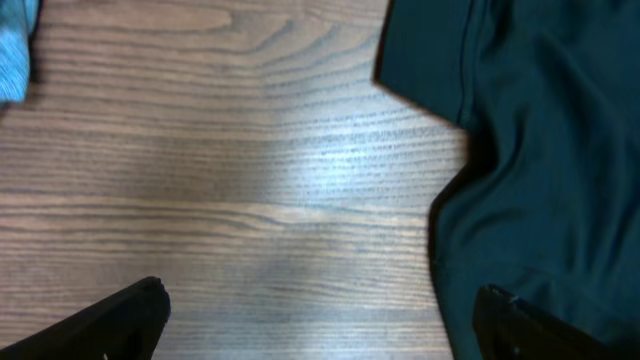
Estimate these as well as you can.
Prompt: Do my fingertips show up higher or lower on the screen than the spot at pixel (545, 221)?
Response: lower

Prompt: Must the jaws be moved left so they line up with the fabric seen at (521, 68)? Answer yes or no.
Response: no

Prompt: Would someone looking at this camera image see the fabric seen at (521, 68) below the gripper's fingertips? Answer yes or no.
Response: no

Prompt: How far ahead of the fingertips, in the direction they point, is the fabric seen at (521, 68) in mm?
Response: 175 mm

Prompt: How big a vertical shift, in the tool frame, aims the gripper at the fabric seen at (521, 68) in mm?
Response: 43 mm up

